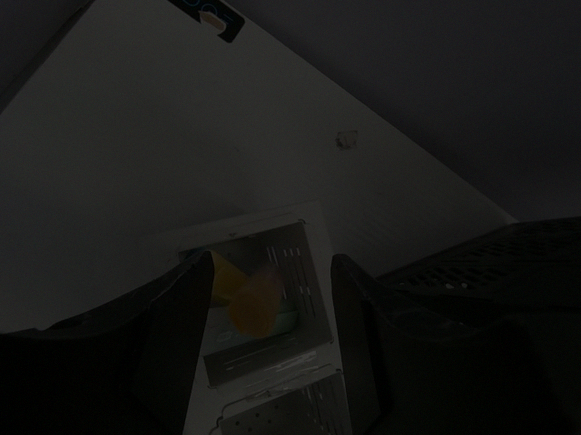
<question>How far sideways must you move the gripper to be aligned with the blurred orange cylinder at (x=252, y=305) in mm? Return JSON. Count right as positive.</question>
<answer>{"right_mm": -10}</answer>
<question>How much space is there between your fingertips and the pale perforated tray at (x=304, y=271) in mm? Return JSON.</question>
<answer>{"result_mm": 77}</answer>
